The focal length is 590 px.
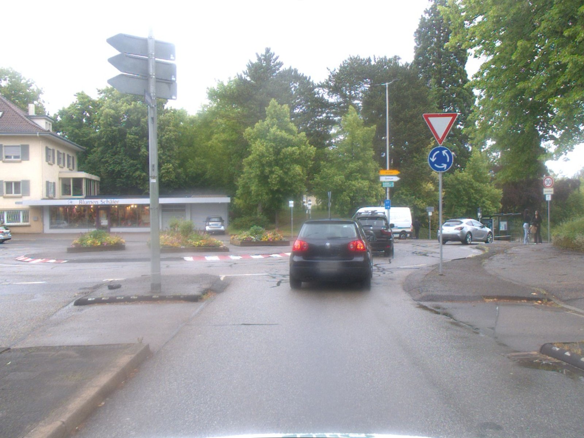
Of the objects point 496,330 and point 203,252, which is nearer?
point 496,330

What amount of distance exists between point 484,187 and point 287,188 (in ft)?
76.8

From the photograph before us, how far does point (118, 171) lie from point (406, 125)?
34020 mm

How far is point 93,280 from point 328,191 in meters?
39.1

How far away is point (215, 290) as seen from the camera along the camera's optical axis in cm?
1188

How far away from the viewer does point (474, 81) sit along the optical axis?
81.6 feet

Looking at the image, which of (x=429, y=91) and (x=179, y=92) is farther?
(x=429, y=91)

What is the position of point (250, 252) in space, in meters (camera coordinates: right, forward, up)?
(-1.70, 23.96, -1.30)

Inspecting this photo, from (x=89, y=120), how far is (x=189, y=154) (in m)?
13.2

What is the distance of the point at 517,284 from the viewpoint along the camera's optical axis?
11.9 meters

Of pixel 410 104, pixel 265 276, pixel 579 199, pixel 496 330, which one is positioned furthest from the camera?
pixel 579 199

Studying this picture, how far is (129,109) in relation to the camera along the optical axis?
6841 centimetres

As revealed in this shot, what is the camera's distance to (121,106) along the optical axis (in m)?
70.2

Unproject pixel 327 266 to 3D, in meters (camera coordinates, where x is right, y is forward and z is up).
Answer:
(0.71, 11.78, -0.91)

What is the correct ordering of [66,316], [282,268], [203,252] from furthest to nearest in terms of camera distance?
[203,252] > [282,268] > [66,316]

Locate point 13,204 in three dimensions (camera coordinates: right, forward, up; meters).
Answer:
(-26.01, 55.36, 1.32)

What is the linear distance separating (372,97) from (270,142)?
76.4 ft

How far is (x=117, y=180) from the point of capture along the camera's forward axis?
70636 millimetres

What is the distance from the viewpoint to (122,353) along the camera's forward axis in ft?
20.4

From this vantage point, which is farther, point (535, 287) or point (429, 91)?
point (429, 91)

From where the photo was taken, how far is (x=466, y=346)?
7053mm

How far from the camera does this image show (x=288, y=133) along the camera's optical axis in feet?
162

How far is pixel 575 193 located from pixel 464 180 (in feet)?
74.0
